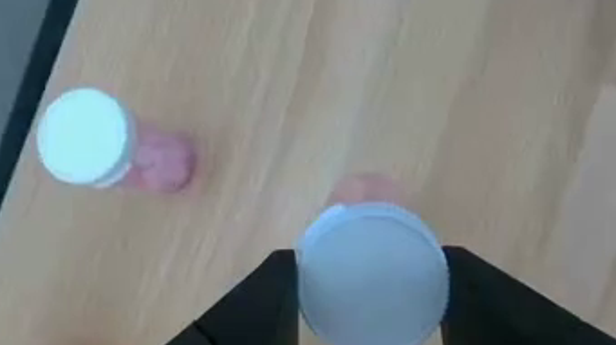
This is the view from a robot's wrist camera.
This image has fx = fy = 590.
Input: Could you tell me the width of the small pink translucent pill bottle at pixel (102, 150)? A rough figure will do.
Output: The true width of the small pink translucent pill bottle at pixel (102, 150) is 2 cm.
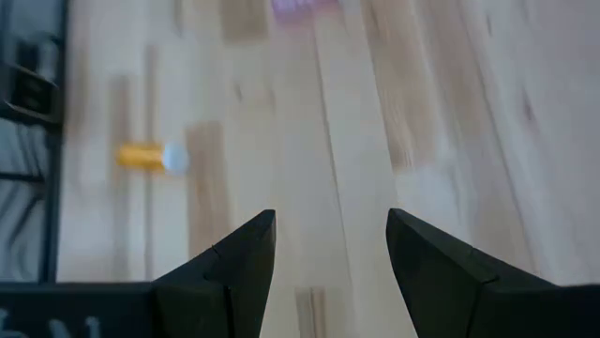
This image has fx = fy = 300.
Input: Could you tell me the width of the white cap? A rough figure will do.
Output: The true width of the white cap is 2 cm.
